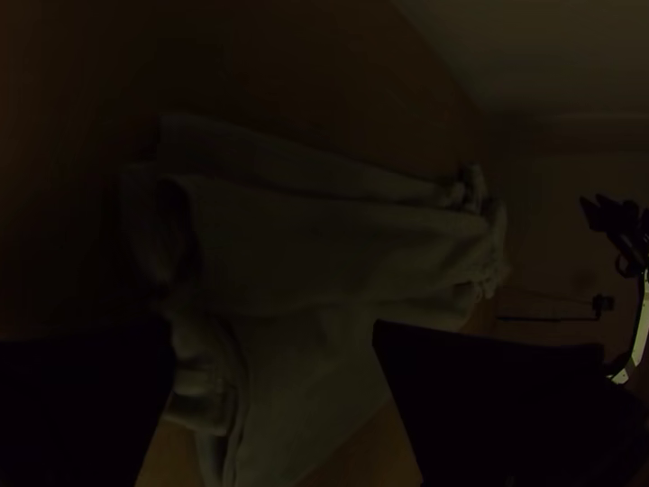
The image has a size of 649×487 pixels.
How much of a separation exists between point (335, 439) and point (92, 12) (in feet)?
0.863

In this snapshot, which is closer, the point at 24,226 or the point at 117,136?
the point at 24,226

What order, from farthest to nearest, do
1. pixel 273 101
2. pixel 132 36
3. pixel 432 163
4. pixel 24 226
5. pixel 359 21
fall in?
pixel 432 163 → pixel 359 21 → pixel 273 101 → pixel 132 36 → pixel 24 226

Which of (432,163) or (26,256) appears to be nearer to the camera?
(26,256)

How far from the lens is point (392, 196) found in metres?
0.232

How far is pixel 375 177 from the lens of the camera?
0.214 meters

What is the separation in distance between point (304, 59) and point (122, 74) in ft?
0.375

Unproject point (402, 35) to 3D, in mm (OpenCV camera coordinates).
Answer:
(107, -259, 321)

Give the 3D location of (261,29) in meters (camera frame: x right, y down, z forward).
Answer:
(-0.030, -0.119, 0.140)

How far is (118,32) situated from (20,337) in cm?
11.8

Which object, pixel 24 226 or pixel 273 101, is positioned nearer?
pixel 24 226

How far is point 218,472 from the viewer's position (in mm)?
109

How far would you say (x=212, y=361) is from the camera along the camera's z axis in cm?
10.3

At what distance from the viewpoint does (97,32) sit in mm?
74

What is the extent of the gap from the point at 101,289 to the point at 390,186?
0.659 ft

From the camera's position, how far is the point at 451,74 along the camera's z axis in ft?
1.739

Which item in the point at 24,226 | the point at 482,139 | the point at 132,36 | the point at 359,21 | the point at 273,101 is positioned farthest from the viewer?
the point at 482,139

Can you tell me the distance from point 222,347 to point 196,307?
0.061 ft

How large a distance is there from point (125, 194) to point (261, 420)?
0.376 ft

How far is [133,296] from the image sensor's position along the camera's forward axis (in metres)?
0.092

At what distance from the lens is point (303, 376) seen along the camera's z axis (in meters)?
0.139

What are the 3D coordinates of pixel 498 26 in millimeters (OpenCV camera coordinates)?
(326, -379, 387)

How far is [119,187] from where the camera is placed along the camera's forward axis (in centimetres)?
8.8
